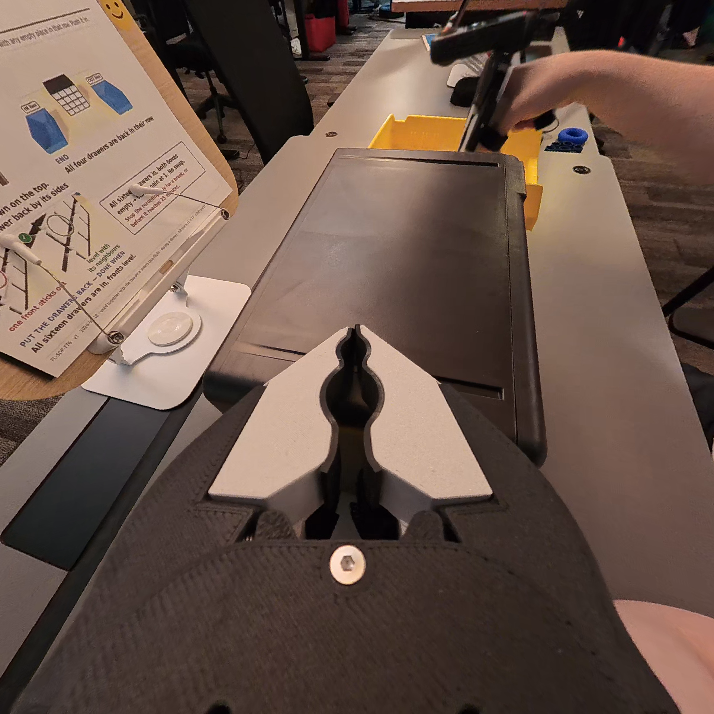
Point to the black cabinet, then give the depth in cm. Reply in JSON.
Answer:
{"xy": [390, 270], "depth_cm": 18.1}

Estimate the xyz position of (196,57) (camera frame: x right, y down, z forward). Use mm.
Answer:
(-1150, -2152, 2152)

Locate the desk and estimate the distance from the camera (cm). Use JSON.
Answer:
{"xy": [602, 309], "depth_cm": 42.7}

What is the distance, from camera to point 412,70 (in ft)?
3.699

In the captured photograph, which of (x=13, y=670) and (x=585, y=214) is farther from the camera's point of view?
(x=585, y=214)

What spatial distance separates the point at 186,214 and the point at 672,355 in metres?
0.612

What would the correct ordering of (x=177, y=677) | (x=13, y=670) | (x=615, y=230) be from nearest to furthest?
(x=177, y=677), (x=13, y=670), (x=615, y=230)

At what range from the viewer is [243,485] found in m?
0.067

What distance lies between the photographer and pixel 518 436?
0.122 meters

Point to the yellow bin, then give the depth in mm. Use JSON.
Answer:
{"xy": [417, 131], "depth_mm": 597}

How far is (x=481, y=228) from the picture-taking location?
19.9cm

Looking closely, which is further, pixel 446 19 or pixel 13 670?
pixel 446 19

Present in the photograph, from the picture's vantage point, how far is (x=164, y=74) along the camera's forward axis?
31.8 cm

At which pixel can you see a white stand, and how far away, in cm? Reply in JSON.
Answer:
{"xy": [170, 332], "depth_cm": 42.9}

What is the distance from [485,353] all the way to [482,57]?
1437 mm

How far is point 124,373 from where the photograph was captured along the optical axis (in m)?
0.404

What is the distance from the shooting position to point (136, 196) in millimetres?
290

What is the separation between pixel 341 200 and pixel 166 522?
8.98 inches

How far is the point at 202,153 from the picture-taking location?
35.0 centimetres

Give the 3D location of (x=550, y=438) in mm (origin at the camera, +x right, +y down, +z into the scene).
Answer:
(215, 90, 331)

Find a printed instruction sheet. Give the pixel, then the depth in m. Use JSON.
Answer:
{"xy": [89, 173], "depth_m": 0.259}

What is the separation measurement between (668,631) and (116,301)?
0.515 meters
